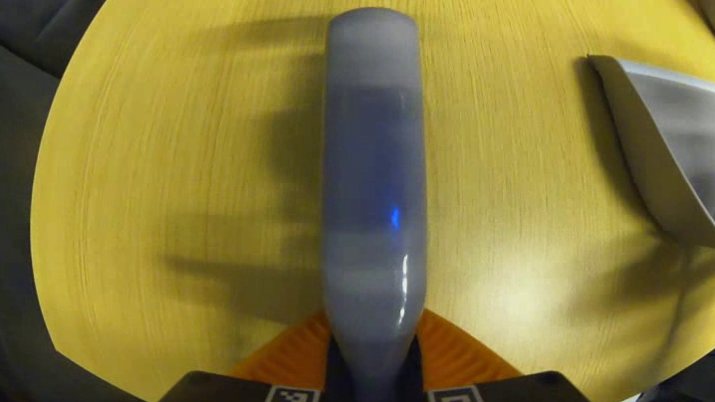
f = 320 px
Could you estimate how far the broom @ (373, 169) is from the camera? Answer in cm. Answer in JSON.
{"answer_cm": 10.3}
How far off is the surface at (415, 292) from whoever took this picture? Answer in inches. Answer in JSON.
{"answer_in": 4.0}
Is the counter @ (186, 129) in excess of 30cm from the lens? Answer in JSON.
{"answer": false}
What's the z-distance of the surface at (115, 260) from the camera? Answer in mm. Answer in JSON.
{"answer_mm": 156}
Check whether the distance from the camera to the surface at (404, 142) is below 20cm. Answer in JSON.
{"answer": true}
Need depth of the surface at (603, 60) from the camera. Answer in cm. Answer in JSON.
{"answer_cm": 13.3}
